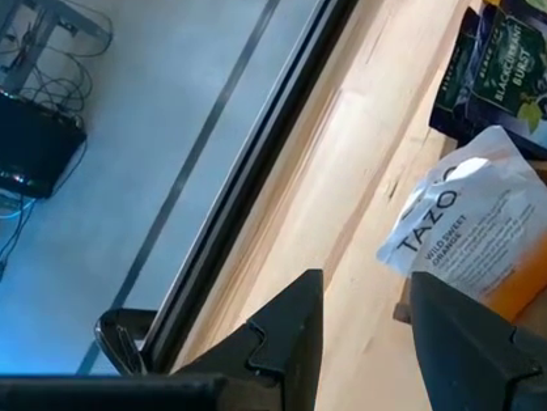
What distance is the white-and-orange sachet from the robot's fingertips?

about 9.9 centimetres

